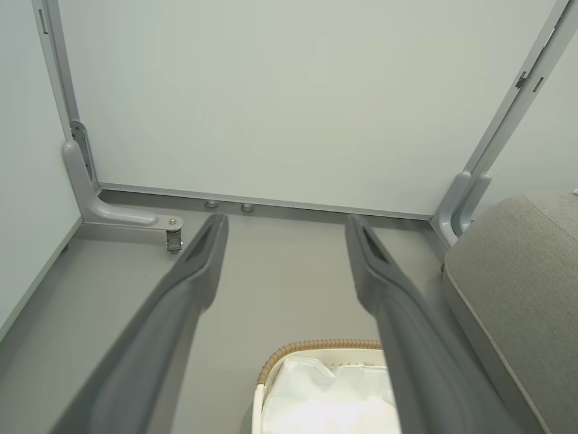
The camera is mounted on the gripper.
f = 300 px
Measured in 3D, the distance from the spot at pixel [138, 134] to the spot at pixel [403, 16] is 61 centimetres.
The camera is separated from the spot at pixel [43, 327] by 50 centimetres.
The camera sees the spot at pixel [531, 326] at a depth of 46 centimetres.
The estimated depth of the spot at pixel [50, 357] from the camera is 47 centimetres.
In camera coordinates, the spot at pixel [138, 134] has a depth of 64 centimetres.
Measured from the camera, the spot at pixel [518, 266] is 49 centimetres away.
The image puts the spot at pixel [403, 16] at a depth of 56 centimetres.
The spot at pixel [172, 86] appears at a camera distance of 59 centimetres.
